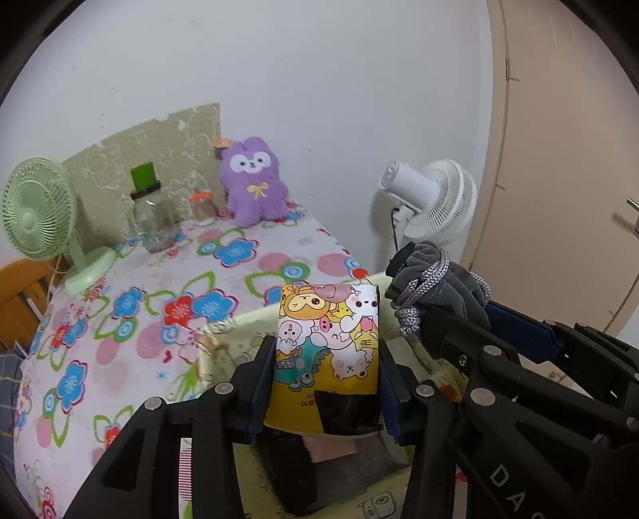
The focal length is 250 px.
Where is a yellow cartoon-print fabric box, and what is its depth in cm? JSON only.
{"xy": [329, 325], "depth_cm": 10.9}
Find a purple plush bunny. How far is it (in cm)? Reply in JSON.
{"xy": [249, 175], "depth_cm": 46.9}
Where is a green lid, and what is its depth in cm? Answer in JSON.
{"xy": [143, 175], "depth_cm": 35.2}
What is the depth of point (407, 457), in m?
0.138
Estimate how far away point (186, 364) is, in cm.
24.3
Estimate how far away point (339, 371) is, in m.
0.096
